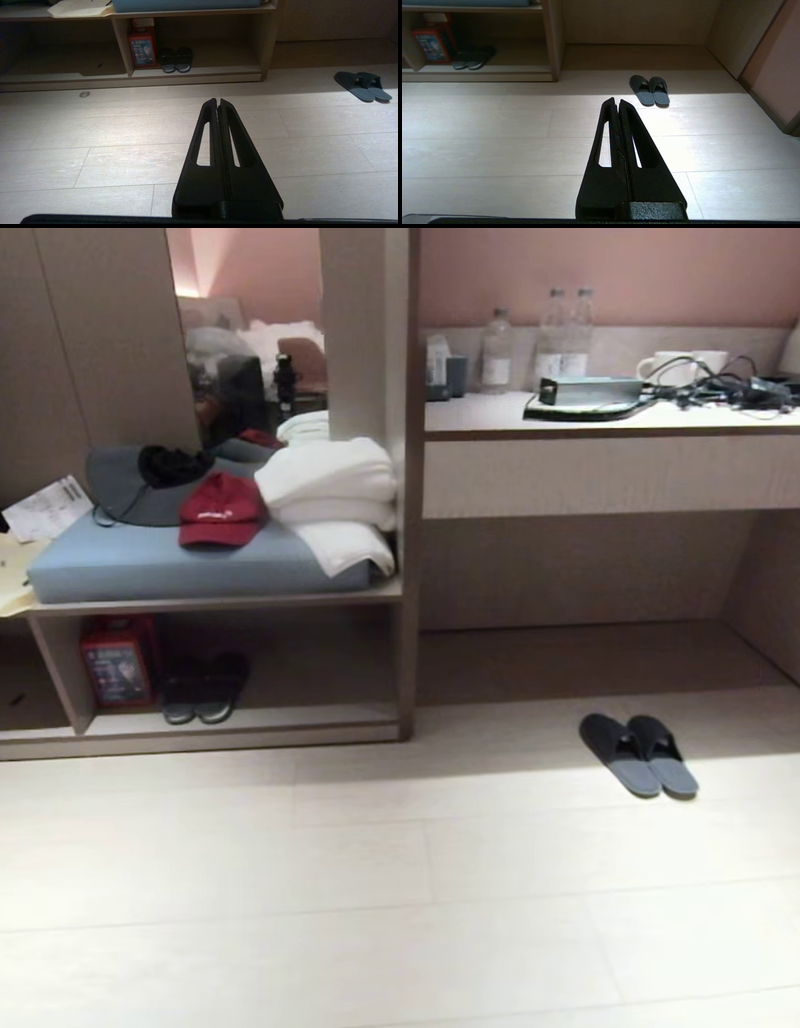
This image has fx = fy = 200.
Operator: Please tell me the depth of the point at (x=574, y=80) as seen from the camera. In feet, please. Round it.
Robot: ~4 ft
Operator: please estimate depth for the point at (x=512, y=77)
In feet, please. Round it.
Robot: ~4 ft
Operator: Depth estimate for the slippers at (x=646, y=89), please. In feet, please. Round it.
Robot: ~4 ft
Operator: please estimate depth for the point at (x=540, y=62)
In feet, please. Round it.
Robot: ~4 ft
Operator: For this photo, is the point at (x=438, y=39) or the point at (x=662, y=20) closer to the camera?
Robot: The point at (x=438, y=39)
